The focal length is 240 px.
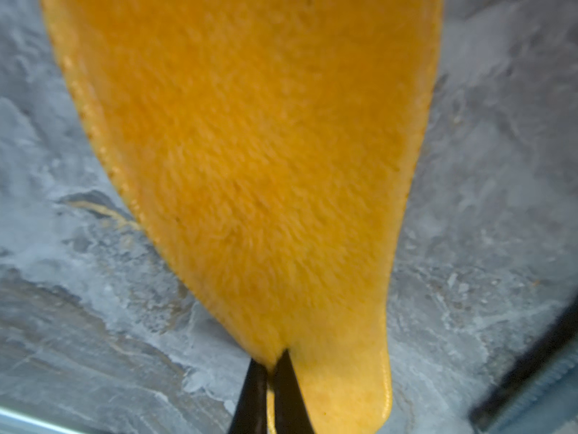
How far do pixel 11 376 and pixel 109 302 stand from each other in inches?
2.26

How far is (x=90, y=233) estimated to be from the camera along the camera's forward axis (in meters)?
0.066

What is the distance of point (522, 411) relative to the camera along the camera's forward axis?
114 mm

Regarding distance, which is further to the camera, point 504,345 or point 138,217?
point 504,345

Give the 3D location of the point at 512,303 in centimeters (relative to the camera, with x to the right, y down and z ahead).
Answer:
(8.7, 3.2, 10.0)

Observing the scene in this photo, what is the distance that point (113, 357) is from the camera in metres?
0.087

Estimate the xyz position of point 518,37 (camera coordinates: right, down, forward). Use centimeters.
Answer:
(5.2, -3.8, 6.0)

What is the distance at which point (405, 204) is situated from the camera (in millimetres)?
75

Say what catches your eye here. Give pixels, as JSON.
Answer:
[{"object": "orange insole", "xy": [253, 169]}]

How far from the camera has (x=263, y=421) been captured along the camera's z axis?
6.1 cm

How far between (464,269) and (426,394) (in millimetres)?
72

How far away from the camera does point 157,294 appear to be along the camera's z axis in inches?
3.05

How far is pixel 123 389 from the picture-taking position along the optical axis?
0.096 metres

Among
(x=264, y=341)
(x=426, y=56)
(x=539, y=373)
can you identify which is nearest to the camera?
(x=426, y=56)

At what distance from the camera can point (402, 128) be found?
0.065m

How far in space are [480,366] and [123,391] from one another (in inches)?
6.27

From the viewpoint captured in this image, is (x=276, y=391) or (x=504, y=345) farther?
(x=504, y=345)

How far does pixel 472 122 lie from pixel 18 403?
189mm
